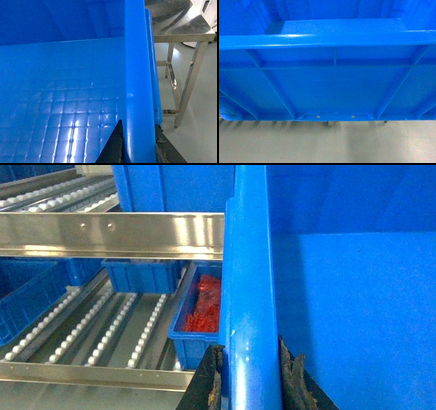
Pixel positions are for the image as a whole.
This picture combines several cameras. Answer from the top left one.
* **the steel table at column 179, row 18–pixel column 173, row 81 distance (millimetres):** 648
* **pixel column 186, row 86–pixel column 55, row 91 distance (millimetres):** 865
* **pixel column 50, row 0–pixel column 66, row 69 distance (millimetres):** 114
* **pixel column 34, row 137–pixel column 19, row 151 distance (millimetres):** 27
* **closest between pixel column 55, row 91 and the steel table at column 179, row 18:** pixel column 55, row 91
